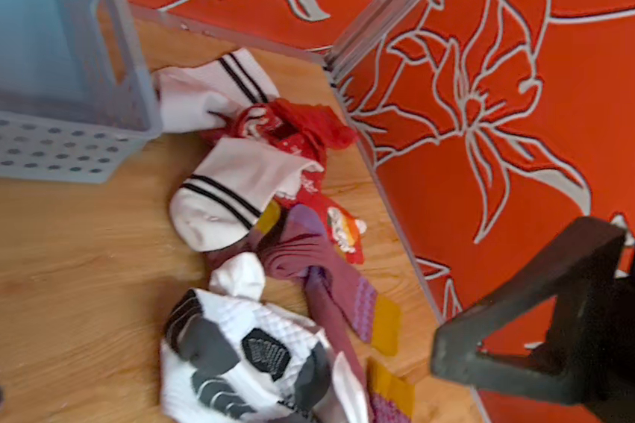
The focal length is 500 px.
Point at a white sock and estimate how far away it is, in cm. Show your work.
Position in the image: (248, 171)
Opposite edges: (183, 239), (277, 148)
Size in pixels = √((277 - 183)² + (239 - 148)²) = 131 px
Actual size ≈ 11.9 cm
Distance from the camera = focal length × actual size / size in pixels = 500 × 11.9 / 131 = 45.4 cm
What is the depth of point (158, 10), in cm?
58.1
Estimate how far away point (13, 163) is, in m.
0.35
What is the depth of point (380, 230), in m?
0.70
